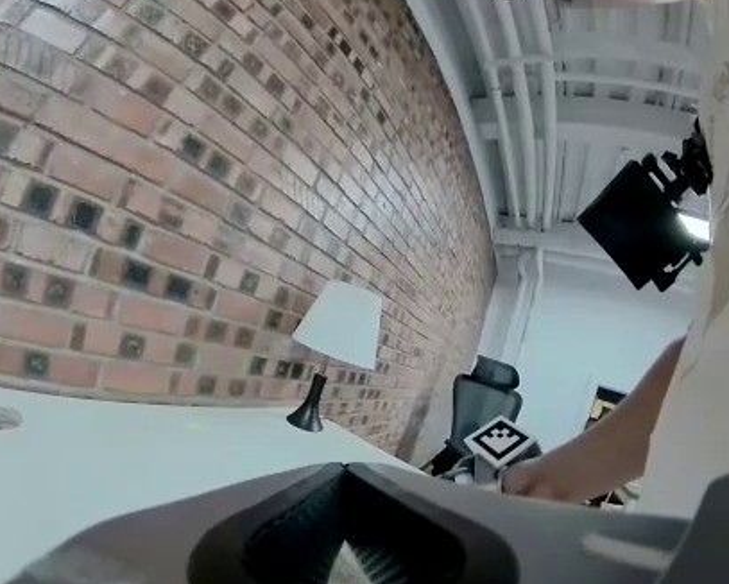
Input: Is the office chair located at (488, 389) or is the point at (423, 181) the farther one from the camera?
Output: office chair located at (488, 389)
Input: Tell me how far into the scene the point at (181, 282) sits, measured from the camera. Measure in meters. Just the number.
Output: 0.43
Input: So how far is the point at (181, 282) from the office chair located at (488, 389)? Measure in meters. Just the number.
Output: 1.65
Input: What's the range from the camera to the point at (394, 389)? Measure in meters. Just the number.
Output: 1.27
